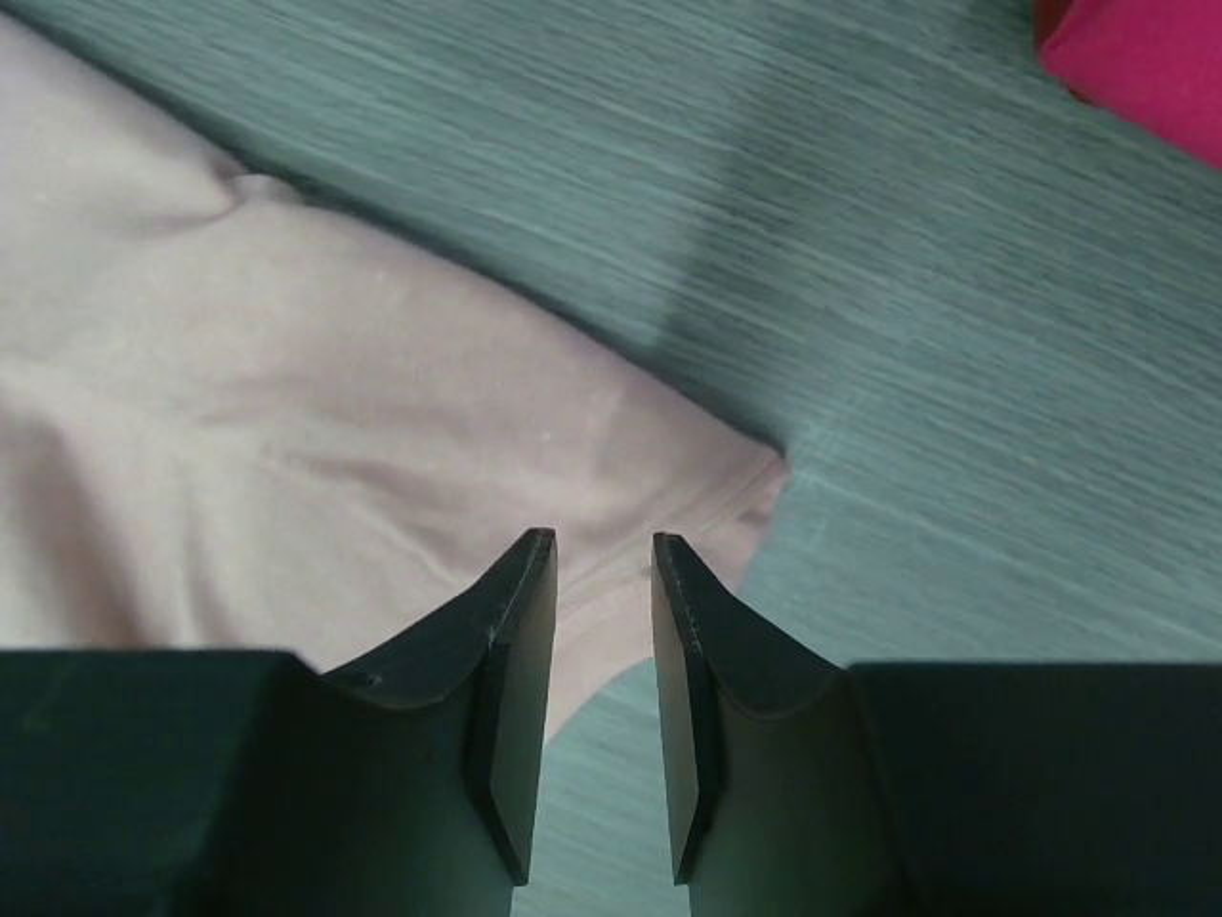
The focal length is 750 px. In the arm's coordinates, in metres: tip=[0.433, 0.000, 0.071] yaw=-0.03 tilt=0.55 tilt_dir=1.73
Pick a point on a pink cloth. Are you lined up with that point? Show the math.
Pink cloth: at (1142, 58)
Where the gripper would land: (626, 463)
Offset right in the image ≈ 0.087 m
Offset up in the image ≈ 0.088 m
Image right, in the arm's axes = (cos(yaw), sin(yaw)) = (cos(-0.03), sin(-0.03)) = (1.000, -0.030)
Image up, in the arm's axes = (-sin(yaw), cos(yaw)) = (0.030, 1.000)
Move = offset right · image right + offset up · image up = 0.087 · (1.000, -0.030) + 0.088 · (0.030, 1.000) = (0.090, 0.085) m
New position = tip + move = (0.433, 0.000) + (0.090, 0.085) = (0.523, 0.085) m
Length of the move = √(0.090² + 0.085²) = 0.124 m
Lined up (within 0.02 m)? 0.124 ≥ 0.02, so no
